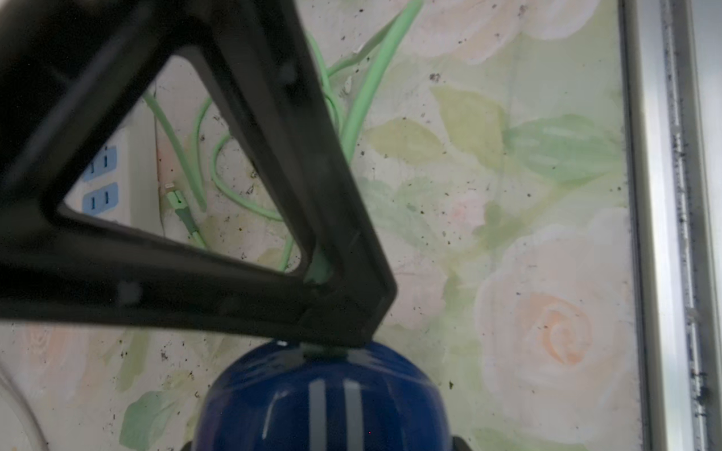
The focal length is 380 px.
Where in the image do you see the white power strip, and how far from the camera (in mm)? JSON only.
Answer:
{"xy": [133, 177], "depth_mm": 235}

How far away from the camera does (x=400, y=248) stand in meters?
0.196

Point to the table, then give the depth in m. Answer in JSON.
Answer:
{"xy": [532, 170], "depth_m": 0.184}

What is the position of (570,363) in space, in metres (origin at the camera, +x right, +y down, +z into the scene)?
(0.086, 0.054, 0.165)

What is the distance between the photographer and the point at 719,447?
0.482 feet

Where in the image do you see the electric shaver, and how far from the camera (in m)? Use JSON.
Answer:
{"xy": [255, 420], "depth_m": 0.066}

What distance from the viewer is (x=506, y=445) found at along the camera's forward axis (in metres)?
0.166

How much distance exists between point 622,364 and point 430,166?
0.369ft

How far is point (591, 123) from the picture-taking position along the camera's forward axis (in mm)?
180

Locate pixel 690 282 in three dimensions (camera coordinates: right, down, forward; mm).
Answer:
(126, 21, 159)

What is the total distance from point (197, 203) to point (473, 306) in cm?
17.8

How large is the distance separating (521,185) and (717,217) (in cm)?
6.9

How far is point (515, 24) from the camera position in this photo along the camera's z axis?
198 mm

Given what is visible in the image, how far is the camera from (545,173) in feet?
0.597

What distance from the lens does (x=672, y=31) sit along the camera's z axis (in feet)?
0.578

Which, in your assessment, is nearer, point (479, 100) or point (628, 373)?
point (628, 373)

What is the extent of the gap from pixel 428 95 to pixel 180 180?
167 millimetres

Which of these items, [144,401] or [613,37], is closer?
[613,37]

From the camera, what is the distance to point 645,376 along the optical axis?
158 millimetres

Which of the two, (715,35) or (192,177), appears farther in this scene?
(192,177)
